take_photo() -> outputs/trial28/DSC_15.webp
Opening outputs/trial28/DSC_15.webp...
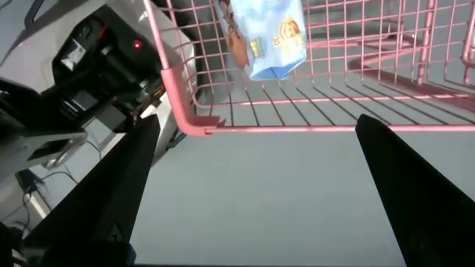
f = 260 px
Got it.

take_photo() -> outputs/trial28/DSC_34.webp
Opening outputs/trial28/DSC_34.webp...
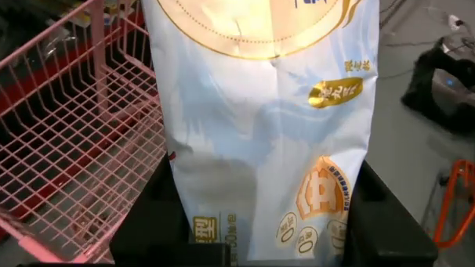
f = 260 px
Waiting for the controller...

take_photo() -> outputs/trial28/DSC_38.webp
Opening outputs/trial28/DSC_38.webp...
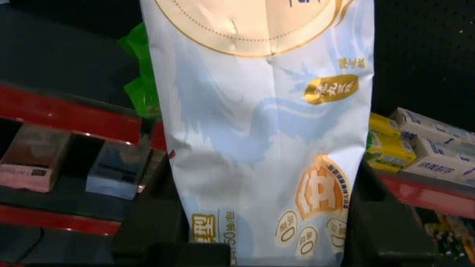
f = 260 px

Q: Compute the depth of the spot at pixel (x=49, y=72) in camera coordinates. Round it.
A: 33 centimetres
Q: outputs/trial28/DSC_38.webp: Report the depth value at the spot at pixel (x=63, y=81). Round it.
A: 33 centimetres
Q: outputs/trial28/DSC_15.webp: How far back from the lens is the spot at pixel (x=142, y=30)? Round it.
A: 73 centimetres
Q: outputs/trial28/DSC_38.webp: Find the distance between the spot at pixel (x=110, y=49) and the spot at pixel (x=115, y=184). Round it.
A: 38 centimetres
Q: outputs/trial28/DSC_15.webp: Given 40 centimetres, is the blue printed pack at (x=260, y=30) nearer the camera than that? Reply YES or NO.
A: YES
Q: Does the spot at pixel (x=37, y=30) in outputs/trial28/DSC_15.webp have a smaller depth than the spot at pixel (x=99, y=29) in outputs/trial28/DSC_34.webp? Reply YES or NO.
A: NO
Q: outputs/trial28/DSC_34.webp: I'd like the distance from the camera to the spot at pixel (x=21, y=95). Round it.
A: 66 centimetres
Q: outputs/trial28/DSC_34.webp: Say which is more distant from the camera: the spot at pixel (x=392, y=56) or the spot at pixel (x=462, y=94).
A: The spot at pixel (x=392, y=56)
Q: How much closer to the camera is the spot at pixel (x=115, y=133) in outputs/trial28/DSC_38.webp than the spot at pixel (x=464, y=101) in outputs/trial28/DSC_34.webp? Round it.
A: 93 centimetres
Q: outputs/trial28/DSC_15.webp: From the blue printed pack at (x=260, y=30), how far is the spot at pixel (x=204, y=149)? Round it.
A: 78 centimetres
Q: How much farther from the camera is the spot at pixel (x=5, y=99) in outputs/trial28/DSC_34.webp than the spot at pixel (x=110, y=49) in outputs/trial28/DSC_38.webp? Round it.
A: 26 centimetres
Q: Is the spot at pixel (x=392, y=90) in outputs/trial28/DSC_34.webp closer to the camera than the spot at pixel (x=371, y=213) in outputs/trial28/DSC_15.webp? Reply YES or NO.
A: NO
